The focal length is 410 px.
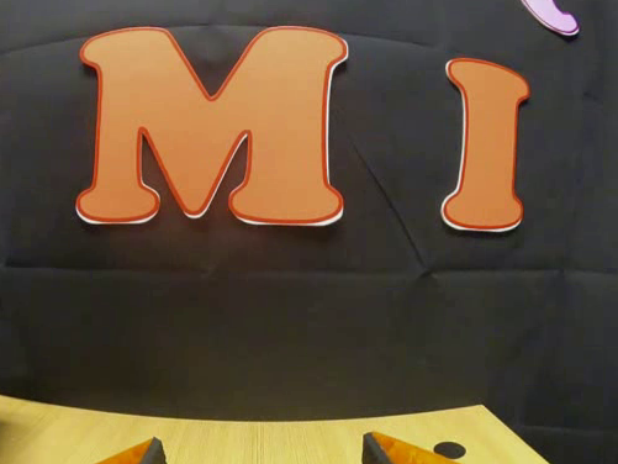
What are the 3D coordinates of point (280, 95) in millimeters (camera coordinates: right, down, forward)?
(-33, -211, 506)

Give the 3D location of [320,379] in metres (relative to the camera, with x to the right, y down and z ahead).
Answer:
(0.024, 0.270, 0.601)

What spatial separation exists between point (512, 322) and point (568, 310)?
0.15 m

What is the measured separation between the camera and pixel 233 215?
0.52m

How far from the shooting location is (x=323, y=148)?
1.727ft

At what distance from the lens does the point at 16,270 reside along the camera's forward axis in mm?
477

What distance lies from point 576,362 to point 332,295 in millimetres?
562

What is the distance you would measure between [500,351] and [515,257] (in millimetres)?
203

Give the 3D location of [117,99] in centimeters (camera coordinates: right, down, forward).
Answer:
(-25.0, -21.2, 46.3)

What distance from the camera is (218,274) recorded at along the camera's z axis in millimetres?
534

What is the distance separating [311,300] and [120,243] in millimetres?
290

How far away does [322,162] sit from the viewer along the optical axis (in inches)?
20.83

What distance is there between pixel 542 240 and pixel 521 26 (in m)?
0.45

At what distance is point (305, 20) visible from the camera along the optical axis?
510mm

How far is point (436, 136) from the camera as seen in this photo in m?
0.56

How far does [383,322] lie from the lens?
595 mm

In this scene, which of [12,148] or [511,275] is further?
[511,275]

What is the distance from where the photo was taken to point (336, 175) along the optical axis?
0.54 m

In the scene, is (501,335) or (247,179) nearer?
(247,179)

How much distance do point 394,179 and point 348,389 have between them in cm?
39.1

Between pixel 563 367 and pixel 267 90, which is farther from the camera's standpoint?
pixel 563 367
